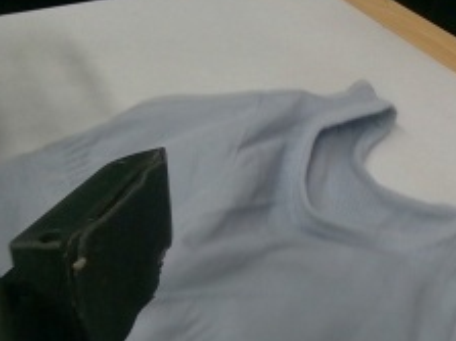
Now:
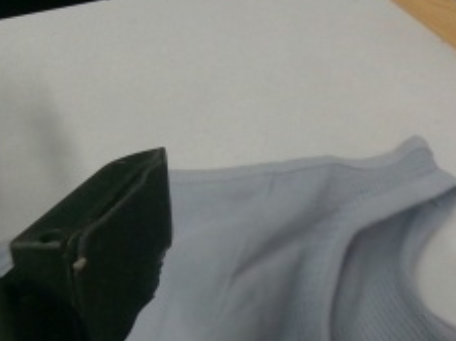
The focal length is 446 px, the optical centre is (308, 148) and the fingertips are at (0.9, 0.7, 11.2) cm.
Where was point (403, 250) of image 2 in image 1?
[356, 149]
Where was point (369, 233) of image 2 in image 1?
[330, 134]
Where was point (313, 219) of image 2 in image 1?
[290, 123]
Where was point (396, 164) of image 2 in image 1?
[349, 96]
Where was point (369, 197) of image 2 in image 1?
[330, 111]
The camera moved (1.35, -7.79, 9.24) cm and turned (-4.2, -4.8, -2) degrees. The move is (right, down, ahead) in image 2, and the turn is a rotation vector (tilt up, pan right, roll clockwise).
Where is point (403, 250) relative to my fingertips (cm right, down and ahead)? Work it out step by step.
In image 1: (356, 149)
Lens distortion: small
Corrected for the turn = (356, 149) rotated by (4.2, 4.8, 2) degrees = (395, 118)
Disparity in y = 118 - 250 = -132 px
Pixels from centre = 118 - 148 = -30 px
Depth = (focal length * move down - pixels from centre * move ahead) / disparity = (446 * (-7.79) - (-30) * 9.24) / (-132) = (-3474.34 - (-277.2)) / (-132) = -3197.14 / (-132) = 24.2 cm
Right of the camera = (x - centre x) * depth / focal length = (403 - 308) * 24.2 / 446 = 5.2 cm
Down from the camera = (y - centre y) * depth / focal length = (250 - 148) * 24.2 / 446 = 5.5 cm
From the fingertips = (right, down, depth) - fingertips = (5.2, 5.5, 24.2) - (0.9, 0.7, 11.2) = (4.3, 4.8, 13.0) cm
Between the fingers? no
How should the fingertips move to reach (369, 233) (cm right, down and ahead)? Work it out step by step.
In image 1: (330, 134)
Lens distortion: small
Corrected for the turn = (330, 134) rotated by (4.2, 4.8, 2) degrees = (369, 102)
Disparity in y = 102 - 233 = -131 px
Pixels from centre = 102 - 148 = -46 px
Depth = (focal length * move down - pixels from centre * move ahead) / disparity = (446 * (-7.79) - (-46) * 9.24) / (-131) = (-3474.34 - (-425.04)) / (-131) = -3049.3 / (-131) = 23.3 cm
Right of the camera = (x - centre x) * depth / focal length = (369 - 308) * 23.3 / 446 = 3.2 cm
Down from the camera = (y - centre y) * depth / focal length = (233 - 148) * 23.3 / 446 = 4.4 cm
From the fingertips = (right, down, depth) - fingertips = (3.2, 4.4, 23.3) - (0.9, 0.7, 11.2) = (2.3, 3.7, 12.1) cm
Between the fingers? no
